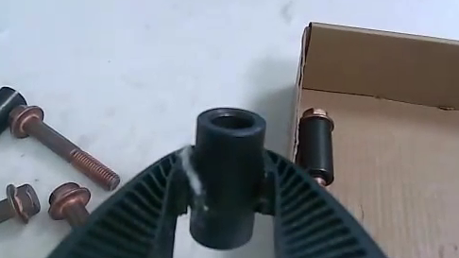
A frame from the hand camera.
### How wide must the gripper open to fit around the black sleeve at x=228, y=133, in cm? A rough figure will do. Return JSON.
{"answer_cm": 2}

